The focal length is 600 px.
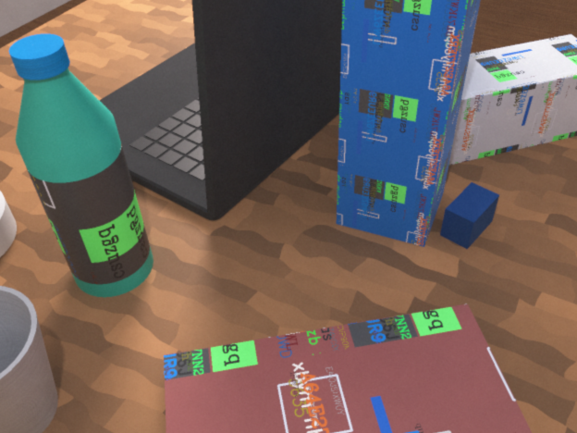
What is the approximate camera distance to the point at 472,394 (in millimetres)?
364

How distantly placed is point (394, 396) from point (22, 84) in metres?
0.543

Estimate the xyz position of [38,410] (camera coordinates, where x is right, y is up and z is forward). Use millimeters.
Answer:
(-148, -115, 357)

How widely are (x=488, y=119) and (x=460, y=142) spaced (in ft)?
0.099

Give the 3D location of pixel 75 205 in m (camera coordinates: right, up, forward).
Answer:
(-0.137, 0.007, 0.385)

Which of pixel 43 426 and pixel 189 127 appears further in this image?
pixel 189 127

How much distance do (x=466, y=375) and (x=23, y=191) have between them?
406mm

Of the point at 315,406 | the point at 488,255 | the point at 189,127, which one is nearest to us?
the point at 315,406

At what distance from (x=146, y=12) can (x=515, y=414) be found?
673 millimetres

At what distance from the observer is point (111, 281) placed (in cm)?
43.8

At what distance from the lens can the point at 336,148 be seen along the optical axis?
22.49 inches

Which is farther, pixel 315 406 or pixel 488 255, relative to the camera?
pixel 488 255

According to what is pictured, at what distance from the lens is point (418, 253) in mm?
470

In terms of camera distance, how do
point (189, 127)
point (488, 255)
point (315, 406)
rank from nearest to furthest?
point (315, 406) → point (488, 255) → point (189, 127)

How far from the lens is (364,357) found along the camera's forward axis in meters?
0.386

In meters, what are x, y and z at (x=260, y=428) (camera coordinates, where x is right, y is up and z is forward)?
(-0.017, -0.125, 0.353)

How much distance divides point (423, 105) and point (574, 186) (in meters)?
0.211

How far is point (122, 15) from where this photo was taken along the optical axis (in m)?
0.796

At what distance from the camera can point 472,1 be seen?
14.18 inches

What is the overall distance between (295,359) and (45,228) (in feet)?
0.833

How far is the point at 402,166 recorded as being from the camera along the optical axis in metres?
0.430

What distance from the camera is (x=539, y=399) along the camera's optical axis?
37.7 cm
